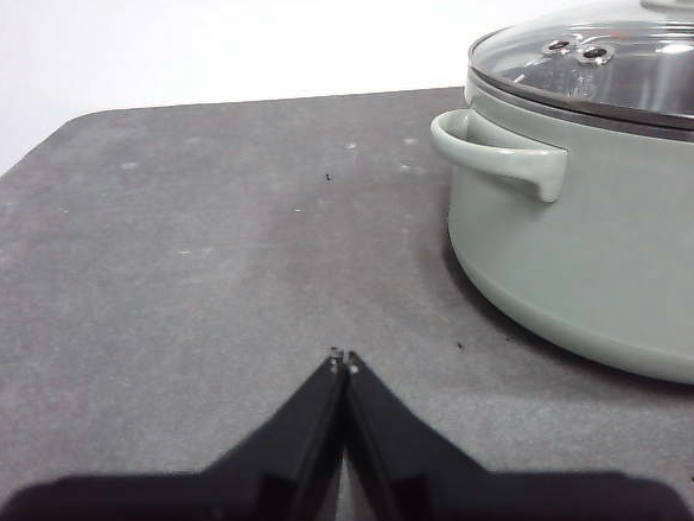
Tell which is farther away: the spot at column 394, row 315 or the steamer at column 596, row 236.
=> the spot at column 394, row 315
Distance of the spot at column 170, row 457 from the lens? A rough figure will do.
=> 26 cm
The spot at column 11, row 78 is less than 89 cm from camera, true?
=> yes
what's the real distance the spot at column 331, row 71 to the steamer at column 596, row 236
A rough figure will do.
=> 57 cm
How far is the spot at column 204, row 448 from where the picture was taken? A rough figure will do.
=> 26 cm
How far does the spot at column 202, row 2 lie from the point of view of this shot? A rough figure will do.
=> 68 cm
